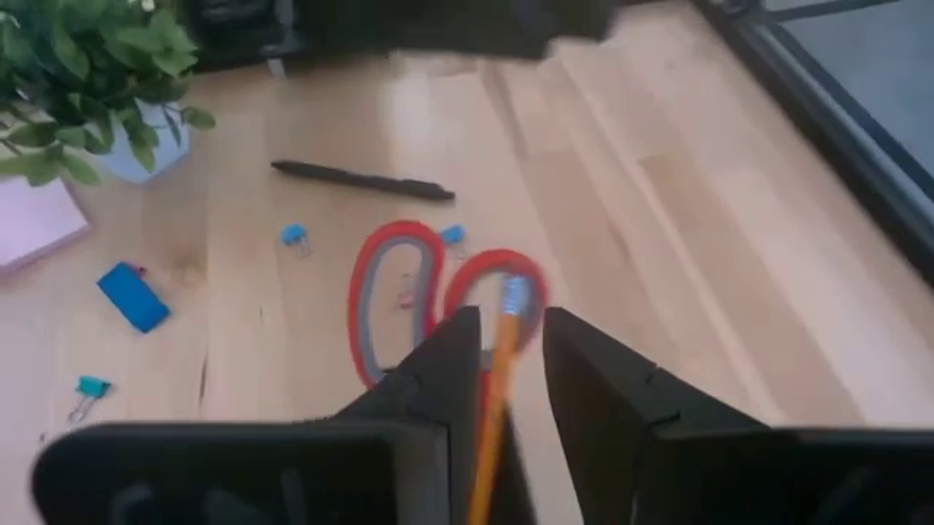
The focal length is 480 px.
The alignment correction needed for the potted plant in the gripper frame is 225 mm to the left and 73 mm up.
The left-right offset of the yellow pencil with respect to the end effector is 6 mm to the right.
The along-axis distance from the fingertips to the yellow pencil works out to 56 mm.
